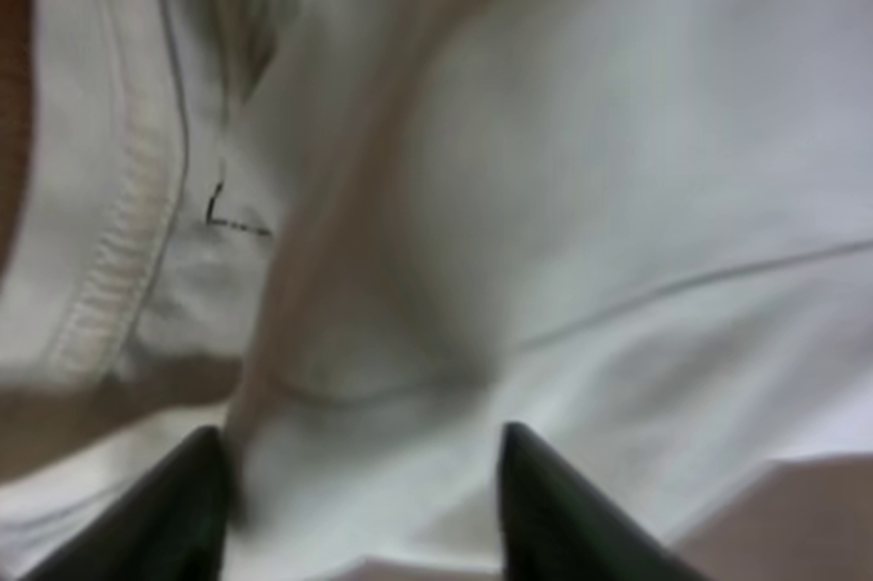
**Question:** How far do the fingertips need to slide left or right to match up with the cloth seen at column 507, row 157? (in inches) Round it. Answer in JSON. Use signs: + is right.
**Answer:** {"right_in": 1}

